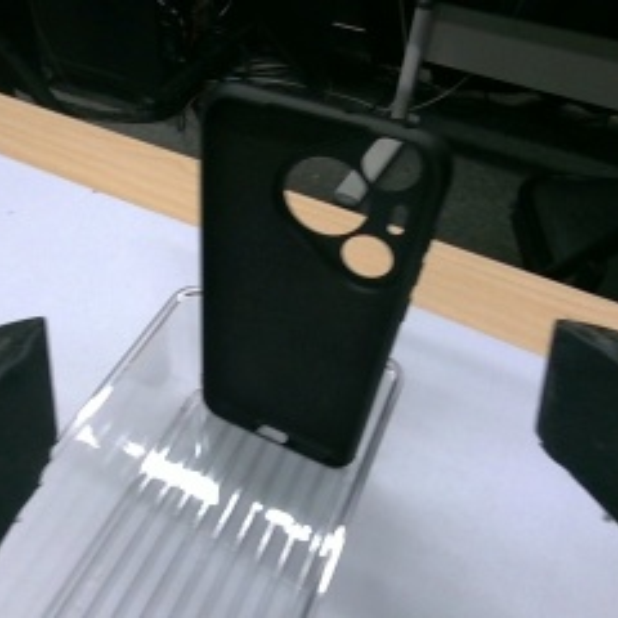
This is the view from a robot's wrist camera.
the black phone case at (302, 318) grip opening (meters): 0.076
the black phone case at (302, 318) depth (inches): 8.5
